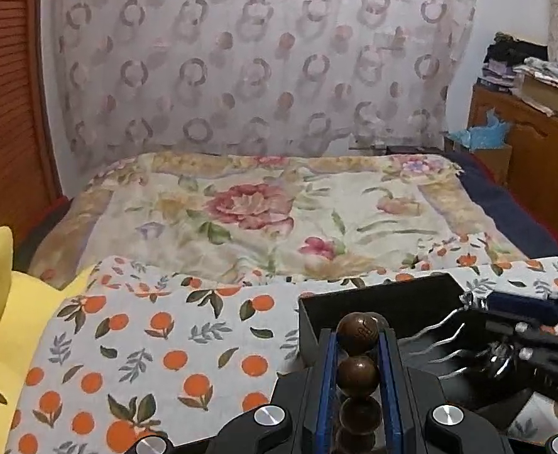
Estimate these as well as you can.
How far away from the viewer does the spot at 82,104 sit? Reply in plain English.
The spot at 82,104 has a depth from the camera of 6.1 ft.
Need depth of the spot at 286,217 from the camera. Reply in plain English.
Along the camera's viewing axis, the spot at 286,217 is 3.5 ft out.
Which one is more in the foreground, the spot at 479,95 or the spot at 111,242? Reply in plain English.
Of the spot at 479,95 and the spot at 111,242, the one in front from the camera's view is the spot at 111,242.
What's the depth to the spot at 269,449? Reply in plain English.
From the lens, the spot at 269,449 is about 0.2 ft away.
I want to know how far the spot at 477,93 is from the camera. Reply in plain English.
The camera is separated from the spot at 477,93 by 6.5 ft.
